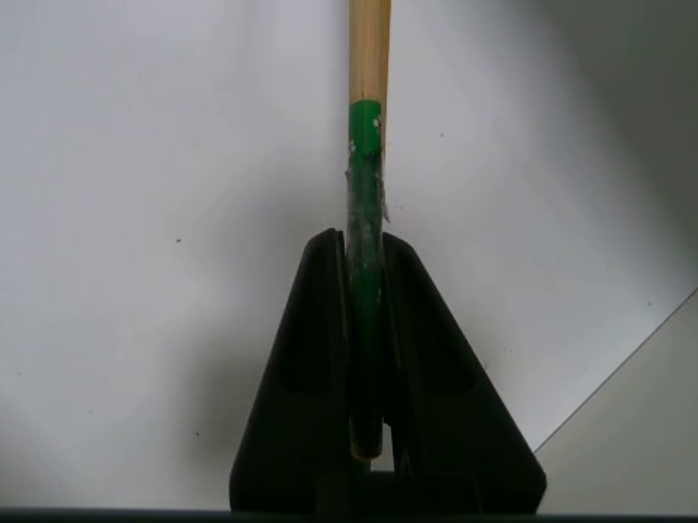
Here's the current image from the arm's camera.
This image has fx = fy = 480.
closer: the spot at pixel (314, 89) or the spot at pixel (512, 442)	The spot at pixel (512, 442)
measured distance the spot at pixel (314, 89) to the spot at pixel (582, 224)	12.4 cm
the spot at pixel (67, 311) depth from viewpoint	15.7 cm
distance camera to the spot at pixel (442, 273)	19.0 cm
distance from camera to the spot at pixel (274, 453)	7.0 cm
nearer item, the spot at pixel (582, 224) vs the spot at pixel (226, 413)	The spot at pixel (226, 413)
measured distance the spot at pixel (442, 273) to the spot at pixel (512, 442)	11.8 cm
